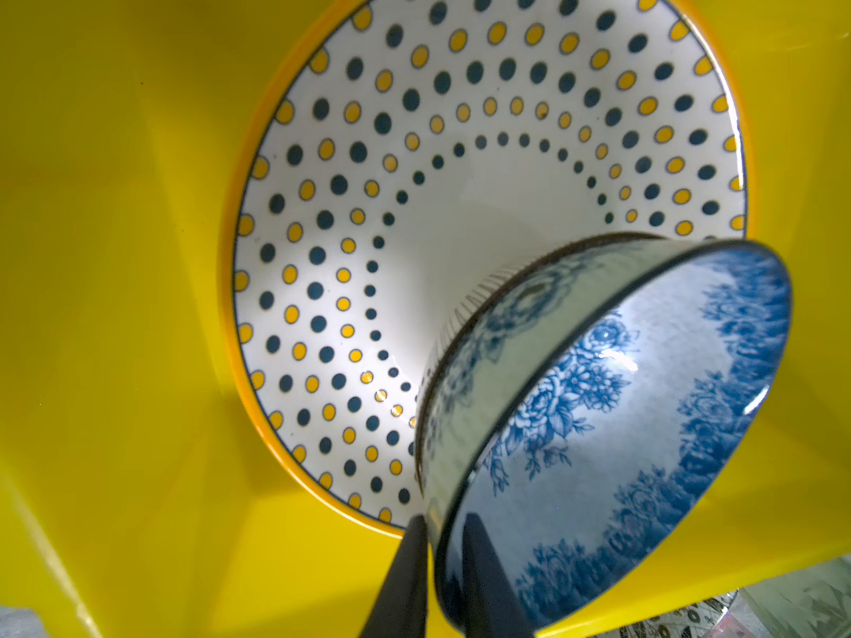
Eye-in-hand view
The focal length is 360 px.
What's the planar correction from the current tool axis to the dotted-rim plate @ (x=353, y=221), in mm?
31 millimetres to the left, 62 millimetres up

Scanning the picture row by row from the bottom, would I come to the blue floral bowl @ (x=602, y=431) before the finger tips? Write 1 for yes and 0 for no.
0

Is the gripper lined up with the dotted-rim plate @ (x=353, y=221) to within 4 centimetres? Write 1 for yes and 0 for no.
0

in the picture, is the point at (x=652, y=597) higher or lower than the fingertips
lower

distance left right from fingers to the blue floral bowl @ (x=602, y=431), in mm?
66 millimetres to the right

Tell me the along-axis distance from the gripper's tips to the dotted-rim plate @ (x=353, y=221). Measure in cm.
7.2 centimetres

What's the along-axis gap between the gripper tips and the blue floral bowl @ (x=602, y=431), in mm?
51 millimetres

